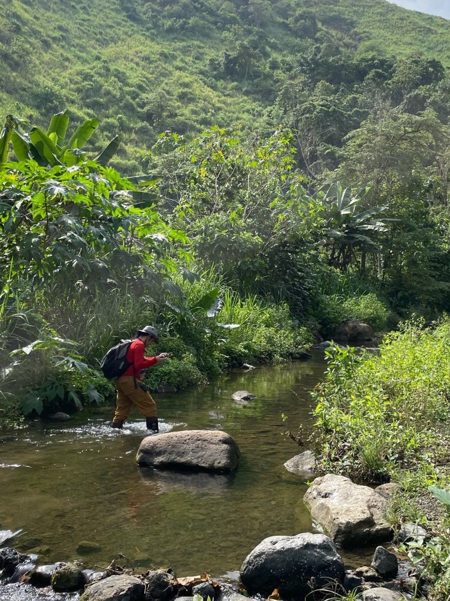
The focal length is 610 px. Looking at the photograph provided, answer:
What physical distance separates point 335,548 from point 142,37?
220 feet

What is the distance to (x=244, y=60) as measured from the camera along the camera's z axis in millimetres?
59891

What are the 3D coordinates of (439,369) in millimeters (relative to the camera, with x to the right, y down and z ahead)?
(3180, 1009, 9172)

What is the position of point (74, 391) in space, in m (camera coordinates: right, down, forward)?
(-2.25, 1.34, 9.19)

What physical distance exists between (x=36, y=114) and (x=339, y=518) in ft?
133

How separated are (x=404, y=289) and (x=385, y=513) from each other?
2189 cm

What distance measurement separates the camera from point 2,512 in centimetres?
555

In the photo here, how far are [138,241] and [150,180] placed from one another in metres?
1.44

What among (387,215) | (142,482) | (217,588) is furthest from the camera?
(387,215)

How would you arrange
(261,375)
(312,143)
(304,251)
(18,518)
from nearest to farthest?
(18,518) → (261,375) → (304,251) → (312,143)

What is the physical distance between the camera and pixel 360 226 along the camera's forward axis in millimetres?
24182

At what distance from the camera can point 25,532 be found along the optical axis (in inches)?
203

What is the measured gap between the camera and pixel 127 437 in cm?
819

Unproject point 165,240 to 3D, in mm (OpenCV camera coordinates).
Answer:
(-1042, -1054, 10497)

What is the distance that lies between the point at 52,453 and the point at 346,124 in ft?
124

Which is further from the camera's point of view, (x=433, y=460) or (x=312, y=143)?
(x=312, y=143)

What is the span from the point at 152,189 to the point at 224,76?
5038 centimetres

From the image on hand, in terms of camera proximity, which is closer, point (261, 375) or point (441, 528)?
point (441, 528)

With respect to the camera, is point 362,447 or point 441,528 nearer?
point 441,528

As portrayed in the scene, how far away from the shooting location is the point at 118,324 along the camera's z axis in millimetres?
11048

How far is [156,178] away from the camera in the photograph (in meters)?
12.6

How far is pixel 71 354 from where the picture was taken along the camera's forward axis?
9097mm

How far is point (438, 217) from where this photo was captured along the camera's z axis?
30.5 meters
